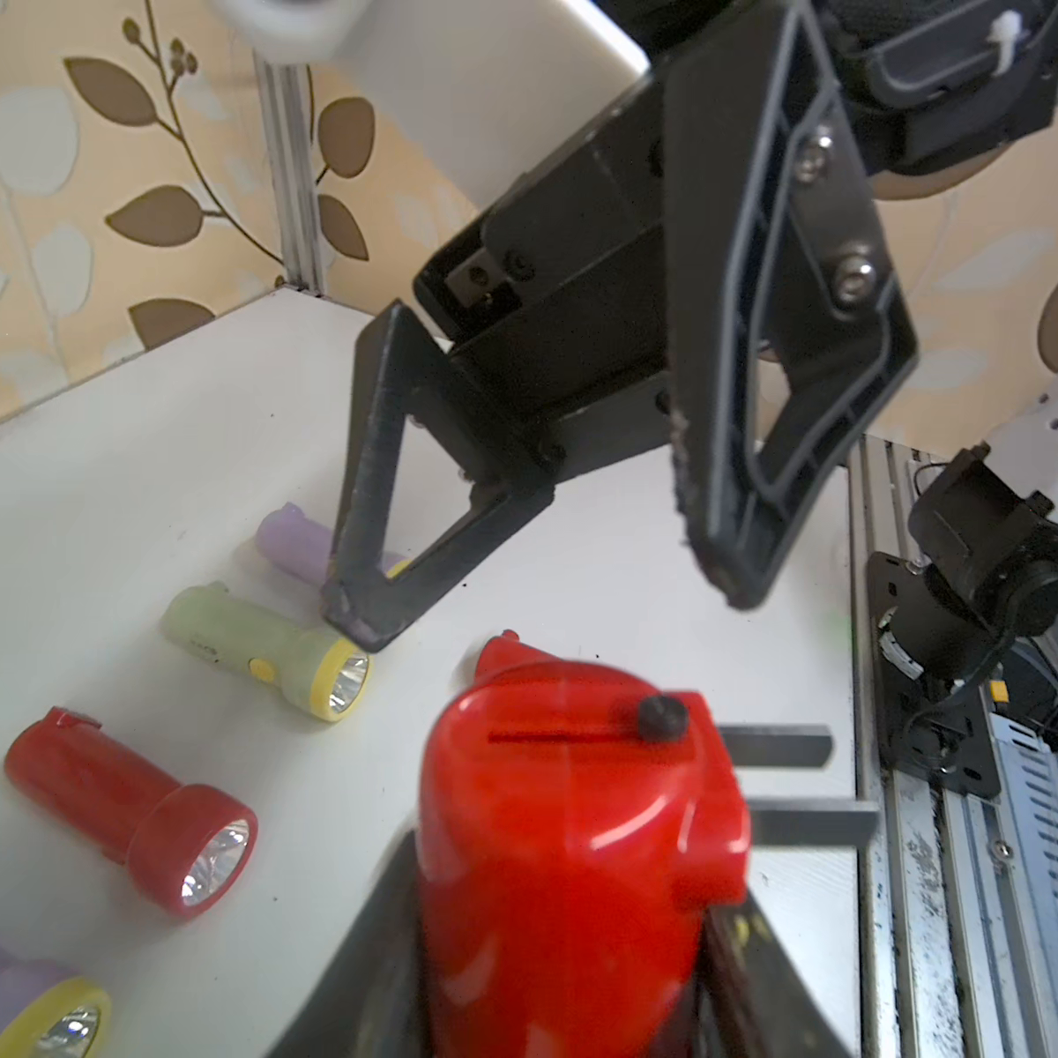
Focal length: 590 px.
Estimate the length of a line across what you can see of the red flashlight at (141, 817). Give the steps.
Actual size ~ 12.5 cm
Edges: (15, 740), (237, 876)
Size in pixels = sqrt((237 - 15)**2 + (876 - 740)**2) = 260 px
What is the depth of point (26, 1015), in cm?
20.6
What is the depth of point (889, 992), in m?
0.285
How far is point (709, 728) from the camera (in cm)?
8.0
